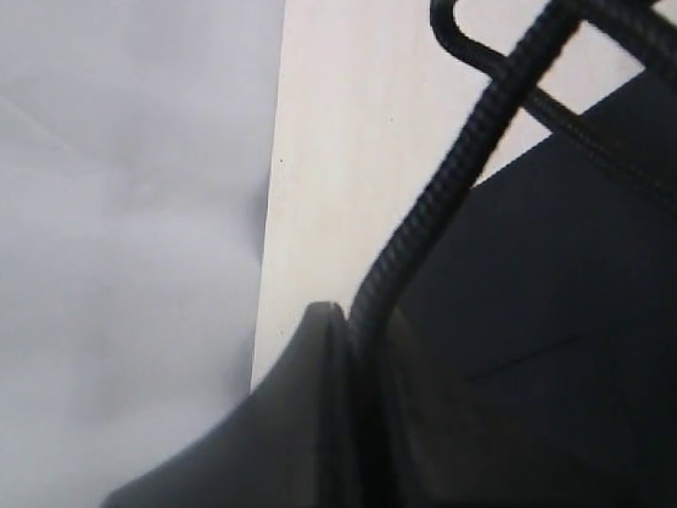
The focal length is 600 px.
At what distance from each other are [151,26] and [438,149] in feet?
0.912

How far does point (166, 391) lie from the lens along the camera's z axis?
1.462ft

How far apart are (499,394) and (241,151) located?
0.372m

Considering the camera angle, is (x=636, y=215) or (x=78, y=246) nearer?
(x=636, y=215)

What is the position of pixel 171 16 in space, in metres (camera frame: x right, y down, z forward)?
(-0.135, -0.191, 0.476)

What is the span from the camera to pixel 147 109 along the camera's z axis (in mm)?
459

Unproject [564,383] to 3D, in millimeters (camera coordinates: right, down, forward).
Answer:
(58, 33, 156)

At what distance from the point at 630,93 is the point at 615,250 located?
0.041 m

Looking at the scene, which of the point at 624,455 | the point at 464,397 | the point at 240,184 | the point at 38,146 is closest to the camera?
the point at 464,397

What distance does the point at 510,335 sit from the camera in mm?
173

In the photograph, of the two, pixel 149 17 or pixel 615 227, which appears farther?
pixel 149 17

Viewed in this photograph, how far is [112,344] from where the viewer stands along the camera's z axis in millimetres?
430

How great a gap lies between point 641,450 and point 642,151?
7.0 cm

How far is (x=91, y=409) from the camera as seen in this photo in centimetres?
41.8

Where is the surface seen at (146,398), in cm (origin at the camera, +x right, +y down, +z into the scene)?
(-13.5, 10.2, 43.8)

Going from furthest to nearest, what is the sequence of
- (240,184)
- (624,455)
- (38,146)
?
(240,184) > (38,146) > (624,455)

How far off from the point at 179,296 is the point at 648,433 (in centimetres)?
37.3

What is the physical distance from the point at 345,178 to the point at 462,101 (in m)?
0.112

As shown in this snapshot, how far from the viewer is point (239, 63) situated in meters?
0.504

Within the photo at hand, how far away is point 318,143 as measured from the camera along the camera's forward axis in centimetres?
44.0

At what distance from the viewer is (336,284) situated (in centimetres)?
38.8

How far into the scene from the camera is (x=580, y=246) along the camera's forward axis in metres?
0.158
